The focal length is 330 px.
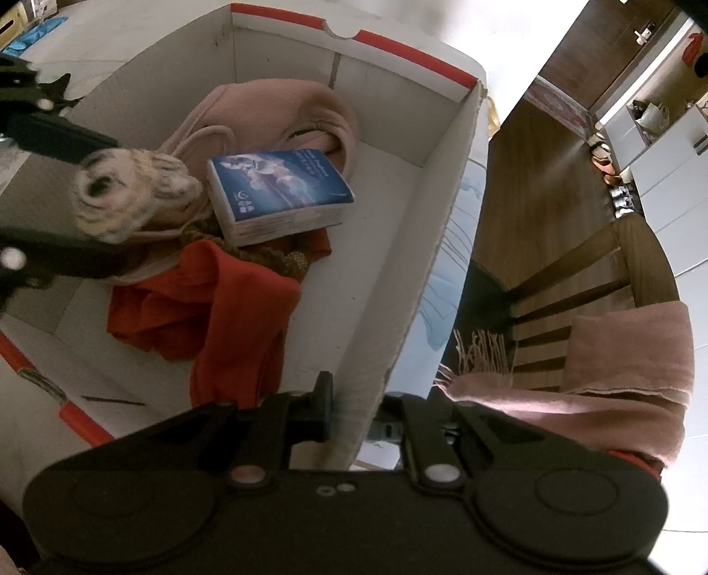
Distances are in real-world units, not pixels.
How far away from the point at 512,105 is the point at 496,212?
0.463m

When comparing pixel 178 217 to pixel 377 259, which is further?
pixel 377 259

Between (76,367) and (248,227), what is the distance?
5.76 inches

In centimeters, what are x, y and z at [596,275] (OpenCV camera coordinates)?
(124.6, -11.9, 132.0)

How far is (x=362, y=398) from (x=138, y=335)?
13.8 cm

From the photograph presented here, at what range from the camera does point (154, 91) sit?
0.538 feet

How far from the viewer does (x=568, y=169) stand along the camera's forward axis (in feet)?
5.111

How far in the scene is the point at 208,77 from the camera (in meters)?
0.206

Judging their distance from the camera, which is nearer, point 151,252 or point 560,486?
point 560,486

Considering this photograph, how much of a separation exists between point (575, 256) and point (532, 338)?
0.575 feet

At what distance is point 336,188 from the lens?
0.184 metres

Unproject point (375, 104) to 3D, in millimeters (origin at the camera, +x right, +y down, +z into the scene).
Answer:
(21, -151, 224)

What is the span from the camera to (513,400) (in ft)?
1.273

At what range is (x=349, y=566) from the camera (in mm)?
35

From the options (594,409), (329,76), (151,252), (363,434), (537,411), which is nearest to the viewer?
(363,434)

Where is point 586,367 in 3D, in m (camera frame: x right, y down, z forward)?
(0.336, 0.096, 0.370)

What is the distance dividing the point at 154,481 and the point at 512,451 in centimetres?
7.4

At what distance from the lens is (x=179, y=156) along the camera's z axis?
152 mm

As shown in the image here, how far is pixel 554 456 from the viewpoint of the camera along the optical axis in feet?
0.182

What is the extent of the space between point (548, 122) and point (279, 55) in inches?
89.83

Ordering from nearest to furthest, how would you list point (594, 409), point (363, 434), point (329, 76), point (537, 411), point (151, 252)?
point (363, 434) < point (151, 252) < point (329, 76) < point (594, 409) < point (537, 411)

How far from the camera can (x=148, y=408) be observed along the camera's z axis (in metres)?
0.171

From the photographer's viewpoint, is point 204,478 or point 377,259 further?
point 377,259
